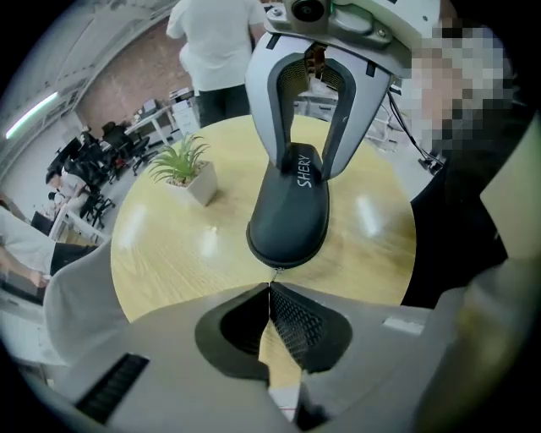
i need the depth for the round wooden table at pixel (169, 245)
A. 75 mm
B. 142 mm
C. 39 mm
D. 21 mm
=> B. 142 mm
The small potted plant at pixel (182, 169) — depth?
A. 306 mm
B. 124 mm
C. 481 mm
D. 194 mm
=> B. 124 mm
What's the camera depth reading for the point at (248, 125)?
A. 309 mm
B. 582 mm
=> A. 309 mm
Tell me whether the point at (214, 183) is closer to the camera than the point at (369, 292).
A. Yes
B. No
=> B. No
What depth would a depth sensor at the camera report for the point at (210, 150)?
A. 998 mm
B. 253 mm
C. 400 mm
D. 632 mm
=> B. 253 mm
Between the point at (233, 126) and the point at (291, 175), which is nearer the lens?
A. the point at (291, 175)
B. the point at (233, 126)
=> A. the point at (291, 175)
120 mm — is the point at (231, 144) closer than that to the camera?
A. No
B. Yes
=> A. No
